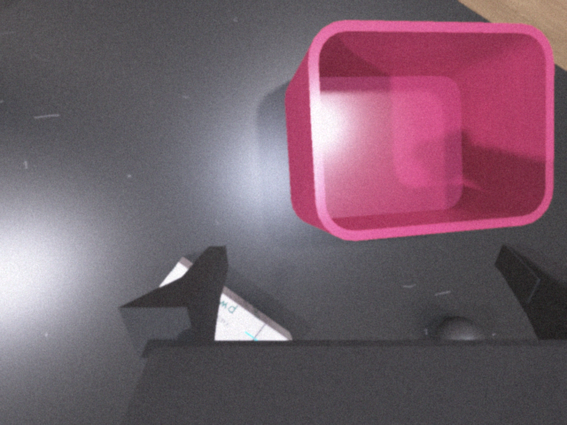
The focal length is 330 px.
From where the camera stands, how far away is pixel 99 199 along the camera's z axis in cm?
27.0

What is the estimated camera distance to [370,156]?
302 mm

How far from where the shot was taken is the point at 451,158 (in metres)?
0.315

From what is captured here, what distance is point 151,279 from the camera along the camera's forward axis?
0.923ft

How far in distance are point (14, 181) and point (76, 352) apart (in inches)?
5.90

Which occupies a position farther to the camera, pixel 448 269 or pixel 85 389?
pixel 448 269

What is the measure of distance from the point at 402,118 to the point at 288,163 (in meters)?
0.116

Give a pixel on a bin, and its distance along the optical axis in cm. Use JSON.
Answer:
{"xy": [421, 127], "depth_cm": 30.8}

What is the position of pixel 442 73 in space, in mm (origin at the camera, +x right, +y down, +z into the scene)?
(147, -128, 301)

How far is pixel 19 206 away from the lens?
0.856 feet

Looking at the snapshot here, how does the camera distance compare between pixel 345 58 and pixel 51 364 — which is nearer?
pixel 345 58

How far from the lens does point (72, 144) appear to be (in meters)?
0.264

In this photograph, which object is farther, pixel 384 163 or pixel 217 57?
pixel 384 163

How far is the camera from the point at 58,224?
266 mm

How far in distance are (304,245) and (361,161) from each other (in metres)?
0.094

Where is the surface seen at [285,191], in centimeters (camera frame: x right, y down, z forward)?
(0.2, -1.9, 29.5)

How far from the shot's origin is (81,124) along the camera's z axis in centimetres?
26.4

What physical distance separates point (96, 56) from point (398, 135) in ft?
0.876
